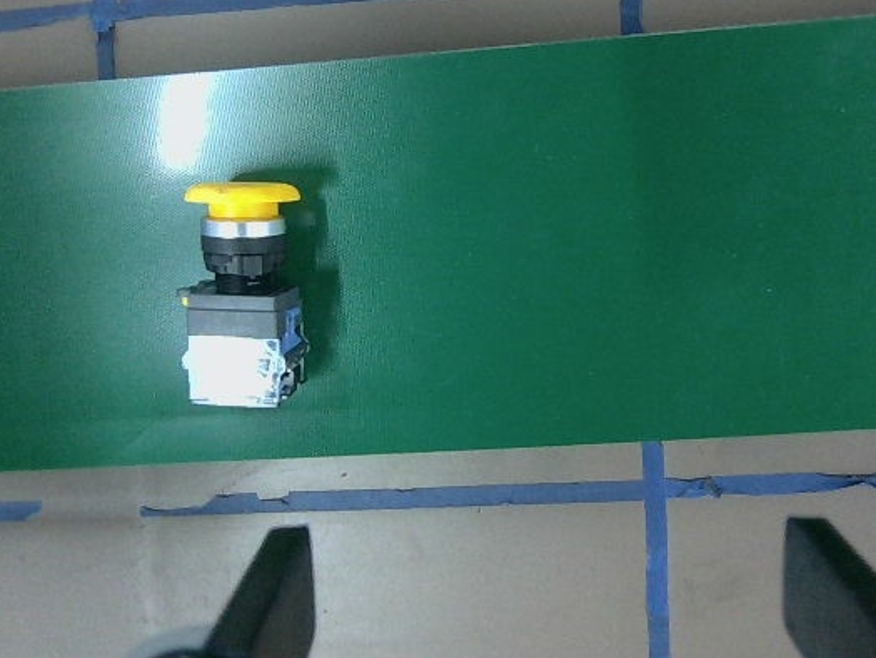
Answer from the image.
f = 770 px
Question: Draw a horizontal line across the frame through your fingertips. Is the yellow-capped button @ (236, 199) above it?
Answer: Yes.

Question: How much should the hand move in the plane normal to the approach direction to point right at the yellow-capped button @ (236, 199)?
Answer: Move 10.1 cm to the left and 6.9 cm up.

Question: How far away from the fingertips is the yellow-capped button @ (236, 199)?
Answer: The yellow-capped button @ (236, 199) is 17.3 cm away.

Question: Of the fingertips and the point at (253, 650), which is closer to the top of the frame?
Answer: The fingertips are nearer the top of the frame than the point at (253, 650).

